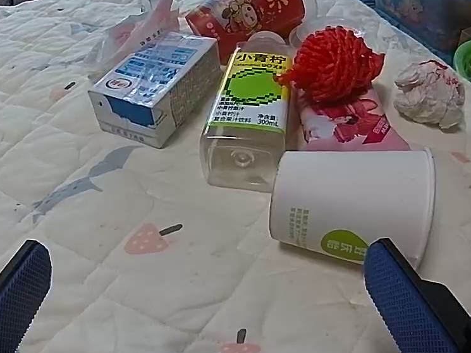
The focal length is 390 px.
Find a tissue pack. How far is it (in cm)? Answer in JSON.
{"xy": [150, 93], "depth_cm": 28.5}
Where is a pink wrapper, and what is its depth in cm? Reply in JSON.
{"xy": [358, 124], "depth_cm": 25.5}
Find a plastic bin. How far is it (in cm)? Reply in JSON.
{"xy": [432, 2], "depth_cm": 92.6}
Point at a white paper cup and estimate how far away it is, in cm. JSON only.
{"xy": [333, 201], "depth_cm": 18.2}
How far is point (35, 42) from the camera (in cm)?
47.9
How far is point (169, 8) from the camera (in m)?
0.355
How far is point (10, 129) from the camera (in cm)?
33.8
